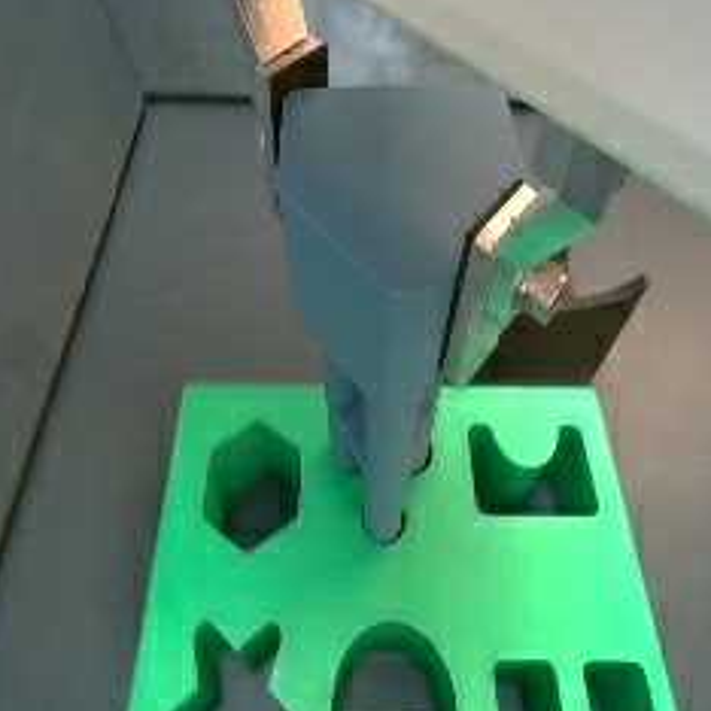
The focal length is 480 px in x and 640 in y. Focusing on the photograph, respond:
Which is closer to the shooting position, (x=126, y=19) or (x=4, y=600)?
(x=4, y=600)

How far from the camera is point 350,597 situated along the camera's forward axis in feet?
0.721

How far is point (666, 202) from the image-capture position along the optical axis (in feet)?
1.355

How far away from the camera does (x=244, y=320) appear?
0.350 metres

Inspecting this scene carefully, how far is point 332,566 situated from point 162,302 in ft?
0.710

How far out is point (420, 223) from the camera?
138 mm

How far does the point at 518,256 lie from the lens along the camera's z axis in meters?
0.125

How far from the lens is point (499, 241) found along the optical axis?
0.128 m

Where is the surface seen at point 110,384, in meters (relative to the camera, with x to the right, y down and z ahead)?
(-0.170, 0.015, 0.325)

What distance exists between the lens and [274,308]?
35.6cm

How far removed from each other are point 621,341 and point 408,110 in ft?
0.864

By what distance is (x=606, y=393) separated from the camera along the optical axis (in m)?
0.328

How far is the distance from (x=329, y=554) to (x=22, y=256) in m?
0.257

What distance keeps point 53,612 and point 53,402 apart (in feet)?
0.358

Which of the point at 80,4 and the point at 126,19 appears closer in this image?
the point at 80,4

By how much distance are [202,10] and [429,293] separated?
410 mm

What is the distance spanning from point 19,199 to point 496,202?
32.4 centimetres

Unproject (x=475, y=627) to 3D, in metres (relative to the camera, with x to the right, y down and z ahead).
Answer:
(0.054, 0.092, 0.215)

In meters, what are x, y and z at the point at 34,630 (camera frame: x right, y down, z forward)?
(-0.178, 0.114, 0.255)

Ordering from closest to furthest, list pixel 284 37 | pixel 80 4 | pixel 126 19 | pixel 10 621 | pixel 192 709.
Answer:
pixel 284 37
pixel 192 709
pixel 10 621
pixel 80 4
pixel 126 19

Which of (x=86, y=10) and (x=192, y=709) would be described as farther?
(x=86, y=10)

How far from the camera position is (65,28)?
0.370 m

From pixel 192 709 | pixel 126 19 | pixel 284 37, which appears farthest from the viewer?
pixel 126 19
